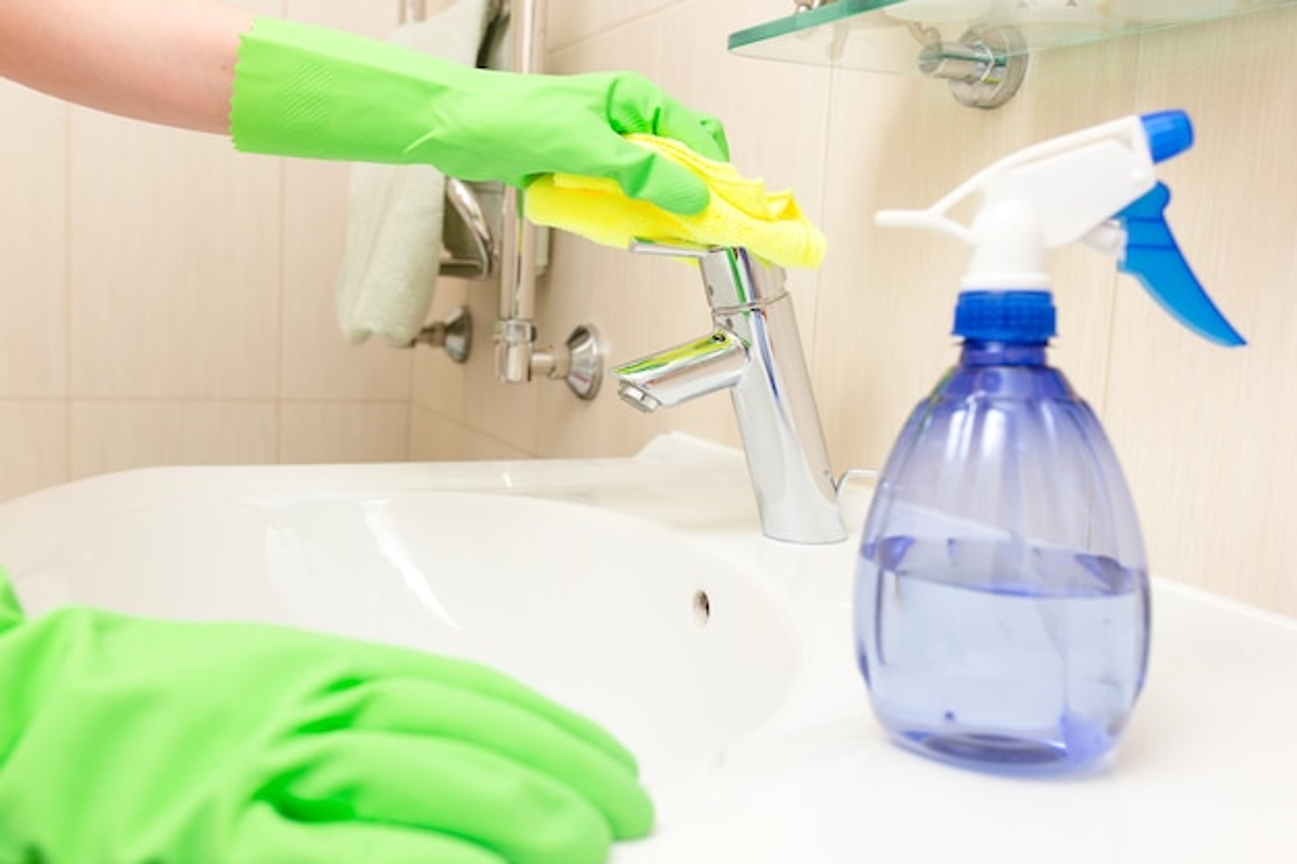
[request] At what distance from the camera does the spot at pixel (939, 695) appear?
(A) 132.9 cm (B) 61.0 cm
[reply] (B) 61.0 cm
[request] I'd like to know the distance between the green rubber glove at pixel (458, 114) and the chrome faucet at pixel (753, 388).
(A) 19.5 cm (B) 28.5 cm
[reply] (A) 19.5 cm
[request] Estimate depth: the yellow cloth at pixel (657, 224).
(A) 88.6 cm (B) 46.2 cm (C) 24.1 cm (D) 169.8 cm
[reply] (A) 88.6 cm
[request] From where this photo was taken, how far away is the chrome faucet at pixel (753, 388)?
(A) 31.8 cm (B) 53.6 cm (C) 18.8 cm (D) 90.4 cm
[reply] (D) 90.4 cm
[request] Give the depth of the blue bottle cap at pixel (1005, 315) relative to the camera.
(A) 104.5 cm (B) 19.9 cm (C) 60.1 cm (D) 34.6 cm
[reply] (C) 60.1 cm
